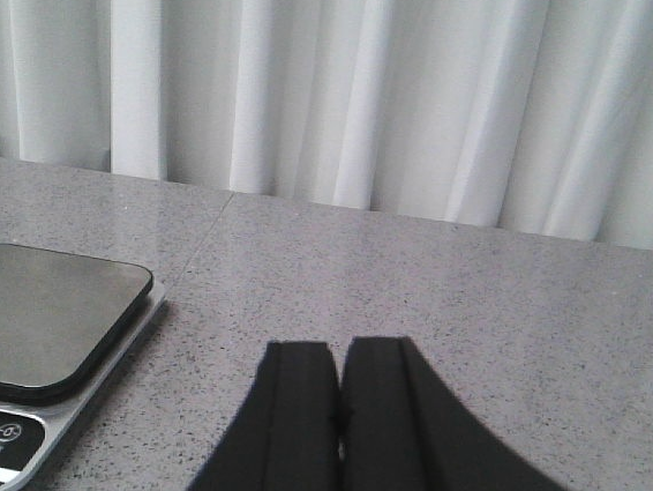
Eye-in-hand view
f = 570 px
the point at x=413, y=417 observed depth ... 0.087 metres.
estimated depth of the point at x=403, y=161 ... 0.707 metres.
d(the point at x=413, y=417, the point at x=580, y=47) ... 0.656 metres.
